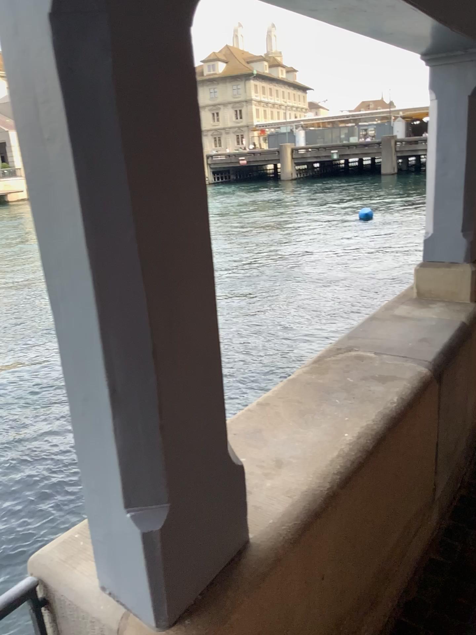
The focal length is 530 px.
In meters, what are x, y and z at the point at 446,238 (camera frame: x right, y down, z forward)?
(1.01, -0.35, 2.54)

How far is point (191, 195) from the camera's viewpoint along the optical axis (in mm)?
808

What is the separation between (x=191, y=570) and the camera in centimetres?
95

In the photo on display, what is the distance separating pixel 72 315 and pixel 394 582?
5.01 feet

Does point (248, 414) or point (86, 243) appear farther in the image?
point (248, 414)

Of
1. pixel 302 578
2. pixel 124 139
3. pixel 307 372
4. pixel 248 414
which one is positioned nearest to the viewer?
pixel 124 139

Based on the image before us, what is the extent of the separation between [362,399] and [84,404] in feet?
3.36

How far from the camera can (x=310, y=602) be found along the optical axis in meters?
1.24

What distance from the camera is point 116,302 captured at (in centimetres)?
76

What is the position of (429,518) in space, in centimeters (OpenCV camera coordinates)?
(74, 81, 204)

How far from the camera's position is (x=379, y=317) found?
2342 mm

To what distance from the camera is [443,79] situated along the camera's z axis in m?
2.34

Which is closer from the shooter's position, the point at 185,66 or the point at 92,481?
the point at 185,66

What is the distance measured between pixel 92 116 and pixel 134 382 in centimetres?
38

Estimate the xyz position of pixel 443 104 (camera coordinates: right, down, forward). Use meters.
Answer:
(0.93, -0.93, 2.37)

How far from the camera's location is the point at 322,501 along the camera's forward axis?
1.24 metres

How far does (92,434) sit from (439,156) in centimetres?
217

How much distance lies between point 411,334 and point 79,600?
1587mm

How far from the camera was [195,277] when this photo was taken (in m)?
0.85

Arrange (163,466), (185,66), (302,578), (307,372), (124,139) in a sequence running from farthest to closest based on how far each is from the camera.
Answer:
(307,372) → (302,578) → (163,466) → (185,66) → (124,139)

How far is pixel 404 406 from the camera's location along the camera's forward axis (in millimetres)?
1656

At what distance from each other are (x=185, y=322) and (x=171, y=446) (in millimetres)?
204

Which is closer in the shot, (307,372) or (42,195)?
(42,195)
